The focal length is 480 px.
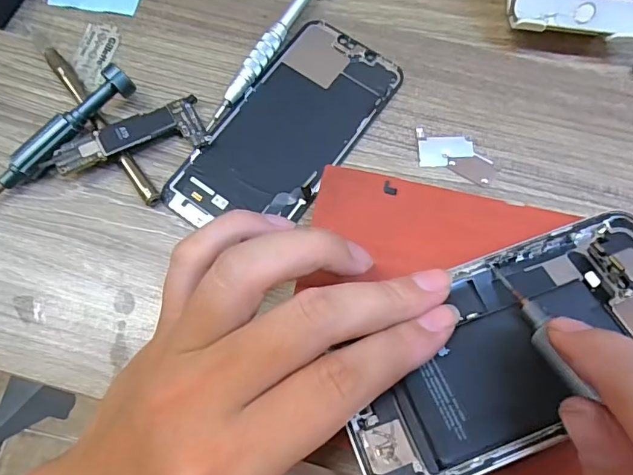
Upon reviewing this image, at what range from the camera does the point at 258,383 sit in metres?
0.15

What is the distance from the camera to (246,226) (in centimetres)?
18.2

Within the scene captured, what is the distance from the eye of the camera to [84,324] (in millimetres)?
233

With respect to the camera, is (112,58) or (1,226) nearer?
(1,226)

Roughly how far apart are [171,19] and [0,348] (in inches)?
8.01

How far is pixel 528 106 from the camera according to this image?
0.27 meters

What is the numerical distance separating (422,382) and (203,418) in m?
0.08

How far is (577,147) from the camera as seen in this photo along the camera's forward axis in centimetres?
26.4

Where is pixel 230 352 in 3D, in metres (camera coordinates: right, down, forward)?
(-0.028, 0.038, 0.156)

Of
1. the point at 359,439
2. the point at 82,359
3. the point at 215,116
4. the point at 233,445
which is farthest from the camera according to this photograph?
the point at 215,116

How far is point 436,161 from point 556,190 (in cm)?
6.5

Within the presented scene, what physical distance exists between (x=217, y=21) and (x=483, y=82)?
0.530 feet

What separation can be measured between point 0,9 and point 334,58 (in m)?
0.19

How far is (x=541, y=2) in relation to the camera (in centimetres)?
25.7

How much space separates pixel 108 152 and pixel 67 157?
0.069 ft

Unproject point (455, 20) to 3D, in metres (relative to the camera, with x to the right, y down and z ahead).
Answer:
(0.084, -0.131, 0.289)

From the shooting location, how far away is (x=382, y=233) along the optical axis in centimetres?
20.7

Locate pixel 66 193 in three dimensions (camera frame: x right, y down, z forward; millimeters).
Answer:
(-132, -23, 252)

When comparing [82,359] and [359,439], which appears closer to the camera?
[359,439]

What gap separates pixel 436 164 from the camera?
26.0 centimetres

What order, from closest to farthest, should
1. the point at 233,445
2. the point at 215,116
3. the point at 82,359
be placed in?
the point at 233,445
the point at 82,359
the point at 215,116

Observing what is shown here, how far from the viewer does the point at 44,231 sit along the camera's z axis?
246 millimetres
